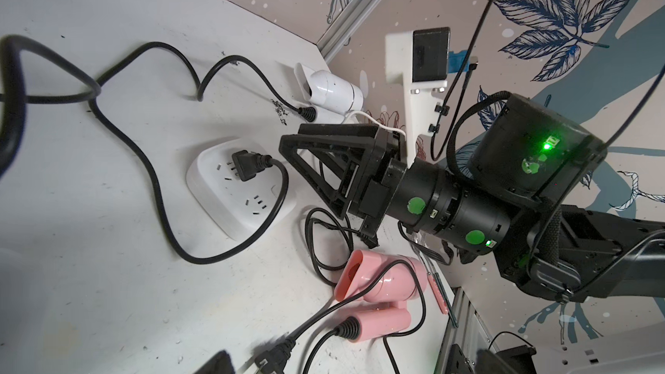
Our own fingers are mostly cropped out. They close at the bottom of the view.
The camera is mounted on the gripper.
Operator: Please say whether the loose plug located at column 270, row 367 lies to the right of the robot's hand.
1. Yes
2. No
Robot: 2.
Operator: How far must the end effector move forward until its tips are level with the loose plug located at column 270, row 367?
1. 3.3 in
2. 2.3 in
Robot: 1.
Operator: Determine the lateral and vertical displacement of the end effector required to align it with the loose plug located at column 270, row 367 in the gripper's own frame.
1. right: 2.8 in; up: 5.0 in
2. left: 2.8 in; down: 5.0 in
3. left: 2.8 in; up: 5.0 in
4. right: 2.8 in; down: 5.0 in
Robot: 2.
